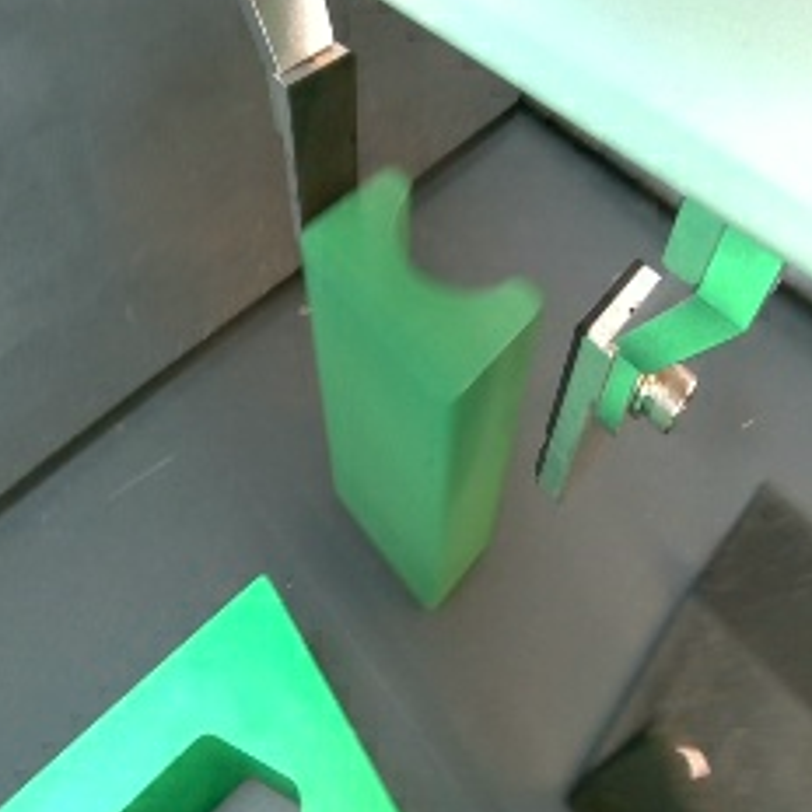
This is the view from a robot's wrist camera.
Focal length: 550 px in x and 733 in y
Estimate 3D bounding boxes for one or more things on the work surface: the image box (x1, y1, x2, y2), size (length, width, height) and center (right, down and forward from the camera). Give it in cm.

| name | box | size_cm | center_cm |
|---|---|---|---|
| green notched block | [304, 172, 542, 606] | [6.0, 3.6, 10.0] | [0.2, 0.8, 18.3] |

